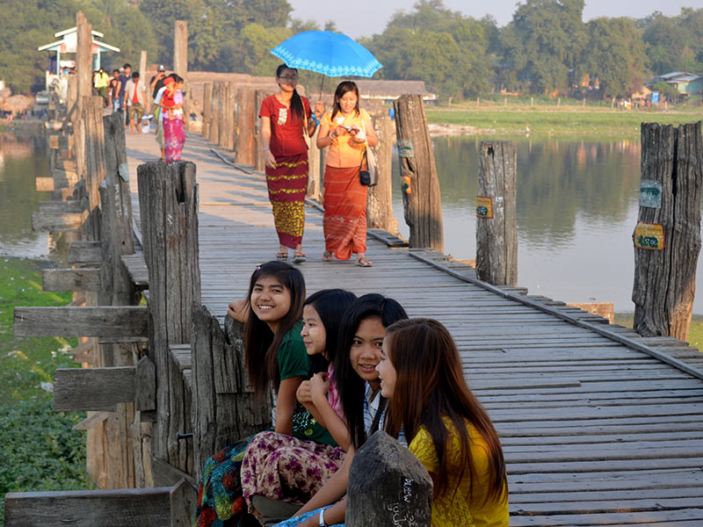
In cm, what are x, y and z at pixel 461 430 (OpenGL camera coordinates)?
(28, -43, -266)

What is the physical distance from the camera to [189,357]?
4.73m

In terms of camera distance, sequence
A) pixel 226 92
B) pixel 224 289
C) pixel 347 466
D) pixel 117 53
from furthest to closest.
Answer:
pixel 117 53 → pixel 226 92 → pixel 224 289 → pixel 347 466

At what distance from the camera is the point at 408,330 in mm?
2740

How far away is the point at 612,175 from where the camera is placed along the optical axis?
1355 inches

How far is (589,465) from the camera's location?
151 inches

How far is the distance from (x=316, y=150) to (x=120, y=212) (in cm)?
634

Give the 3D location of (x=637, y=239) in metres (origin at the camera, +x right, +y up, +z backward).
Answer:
(1.61, 0.14, -5.81)

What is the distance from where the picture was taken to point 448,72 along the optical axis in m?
62.9

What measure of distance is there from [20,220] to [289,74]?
20080 millimetres

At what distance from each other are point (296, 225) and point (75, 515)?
3.35 metres

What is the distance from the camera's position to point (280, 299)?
3.79 metres

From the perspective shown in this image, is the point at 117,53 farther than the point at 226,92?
Yes

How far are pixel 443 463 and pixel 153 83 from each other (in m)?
17.8

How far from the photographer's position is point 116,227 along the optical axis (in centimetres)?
716

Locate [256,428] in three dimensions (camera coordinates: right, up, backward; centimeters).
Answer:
(-36, -61, -386)

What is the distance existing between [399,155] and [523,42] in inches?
2384

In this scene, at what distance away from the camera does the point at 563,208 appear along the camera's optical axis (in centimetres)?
2773

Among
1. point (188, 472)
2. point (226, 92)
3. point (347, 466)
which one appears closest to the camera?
point (347, 466)

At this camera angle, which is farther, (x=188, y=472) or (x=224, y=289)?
(x=224, y=289)

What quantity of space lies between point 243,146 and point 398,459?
46.8 ft

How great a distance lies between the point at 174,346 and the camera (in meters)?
4.98

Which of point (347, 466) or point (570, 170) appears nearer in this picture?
point (347, 466)
